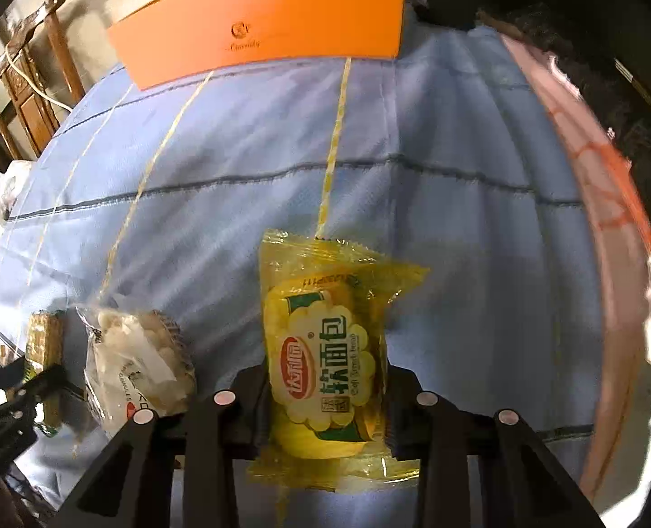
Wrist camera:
### please estimate depth for point (459, 164)
Roughly is fine. Use a full sentence.
Measured from the camera, point (459, 164) is 18 cm away.

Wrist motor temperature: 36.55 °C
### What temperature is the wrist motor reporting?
The wrist motor is reporting 36.55 °C.

### For the log: distance between point (248, 120) and point (459, 164)? Roughly is fine. Use a full sentence.
The distance from point (248, 120) to point (459, 164) is 18 cm.

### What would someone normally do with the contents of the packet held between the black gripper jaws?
Eat them as a snack

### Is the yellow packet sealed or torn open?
The yellow packet looks sealed.

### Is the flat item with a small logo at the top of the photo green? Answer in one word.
No

### ok so the yellow soft bread packet located at (326, 357) and point (248, 120), which one is further away from the camera in this shot
Use a full sentence.
For the yellow soft bread packet located at (326, 357) versus point (248, 120), the deeper object is point (248, 120).

### What's the distance between point (396, 95) and the yellow soft bread packet located at (326, 357)? Roughly is fine. Use a full sentence.
Point (396, 95) and the yellow soft bread packet located at (326, 357) are 23 cm apart.

